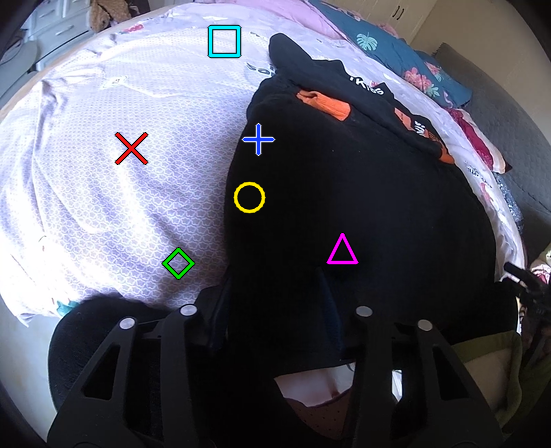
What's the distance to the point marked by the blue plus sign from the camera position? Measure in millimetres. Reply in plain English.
The z-distance from the camera to the point marked by the blue plus sign is 128 mm.
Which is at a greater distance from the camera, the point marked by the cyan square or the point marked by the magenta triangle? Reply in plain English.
Checking the point marked by the cyan square against the point marked by the magenta triangle, the farther from the camera turns out to be the point marked by the cyan square.
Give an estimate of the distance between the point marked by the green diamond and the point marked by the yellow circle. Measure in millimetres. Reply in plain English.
The distance from the point marked by the green diamond to the point marked by the yellow circle is 52 mm.
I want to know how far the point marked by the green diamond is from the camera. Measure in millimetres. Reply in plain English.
From the viewpoint of this photo, the point marked by the green diamond is 99 mm away.
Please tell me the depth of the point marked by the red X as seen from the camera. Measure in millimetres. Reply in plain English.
The z-distance from the camera to the point marked by the red X is 113 mm.
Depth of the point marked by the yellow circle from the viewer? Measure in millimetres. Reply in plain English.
From the viewpoint of this photo, the point marked by the yellow circle is 115 mm away.
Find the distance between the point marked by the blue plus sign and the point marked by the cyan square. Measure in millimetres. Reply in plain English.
The vector from the point marked by the blue plus sign to the point marked by the cyan square has a length of 277 mm.
